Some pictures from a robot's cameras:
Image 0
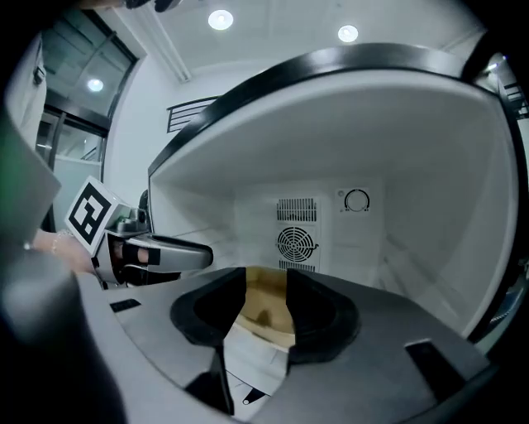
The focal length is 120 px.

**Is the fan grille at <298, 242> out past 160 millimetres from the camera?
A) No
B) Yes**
B)

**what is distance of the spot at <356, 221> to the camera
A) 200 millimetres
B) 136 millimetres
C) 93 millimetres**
A)

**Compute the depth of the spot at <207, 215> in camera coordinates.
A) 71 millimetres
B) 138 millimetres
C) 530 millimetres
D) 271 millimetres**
D)

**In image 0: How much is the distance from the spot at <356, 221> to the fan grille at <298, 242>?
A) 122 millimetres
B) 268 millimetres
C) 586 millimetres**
A)

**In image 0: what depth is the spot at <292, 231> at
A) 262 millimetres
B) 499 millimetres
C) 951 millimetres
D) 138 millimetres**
A)

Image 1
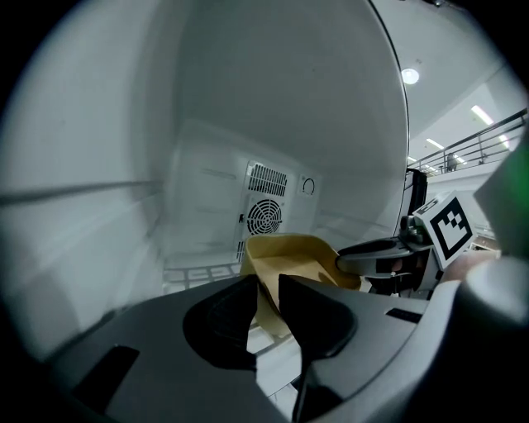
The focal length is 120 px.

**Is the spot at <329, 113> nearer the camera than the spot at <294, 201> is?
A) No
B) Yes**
B)

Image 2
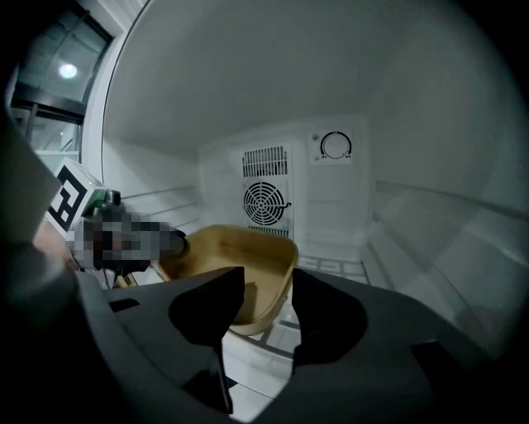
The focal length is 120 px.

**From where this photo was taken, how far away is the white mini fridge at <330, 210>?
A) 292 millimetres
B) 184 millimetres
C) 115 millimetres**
B)

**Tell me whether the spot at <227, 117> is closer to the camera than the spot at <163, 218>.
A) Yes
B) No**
A)

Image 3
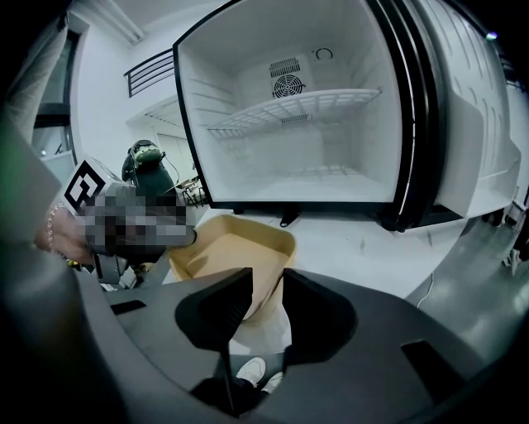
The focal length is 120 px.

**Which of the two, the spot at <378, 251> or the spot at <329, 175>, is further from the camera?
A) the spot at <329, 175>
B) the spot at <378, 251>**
A)

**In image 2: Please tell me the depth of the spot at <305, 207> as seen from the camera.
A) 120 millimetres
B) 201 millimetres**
B)

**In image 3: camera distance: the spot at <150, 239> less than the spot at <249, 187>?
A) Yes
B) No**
A)

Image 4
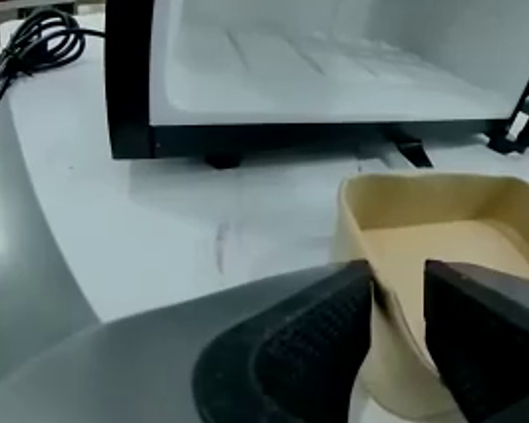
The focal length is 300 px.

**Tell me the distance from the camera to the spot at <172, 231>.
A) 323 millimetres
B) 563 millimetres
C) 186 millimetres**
C)

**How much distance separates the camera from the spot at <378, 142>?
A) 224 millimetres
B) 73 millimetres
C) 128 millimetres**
A)

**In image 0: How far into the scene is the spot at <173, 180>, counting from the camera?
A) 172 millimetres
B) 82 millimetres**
A)

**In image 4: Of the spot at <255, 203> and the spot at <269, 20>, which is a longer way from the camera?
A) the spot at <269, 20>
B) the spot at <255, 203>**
A)

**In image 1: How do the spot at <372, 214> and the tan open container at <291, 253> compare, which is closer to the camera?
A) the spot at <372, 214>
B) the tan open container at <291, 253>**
B)

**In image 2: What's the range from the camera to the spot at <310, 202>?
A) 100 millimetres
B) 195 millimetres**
B)

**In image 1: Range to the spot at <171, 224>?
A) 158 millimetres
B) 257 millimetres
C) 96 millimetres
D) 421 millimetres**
A)

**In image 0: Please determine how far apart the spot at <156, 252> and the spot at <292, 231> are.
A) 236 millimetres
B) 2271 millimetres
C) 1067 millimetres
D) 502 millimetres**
A)

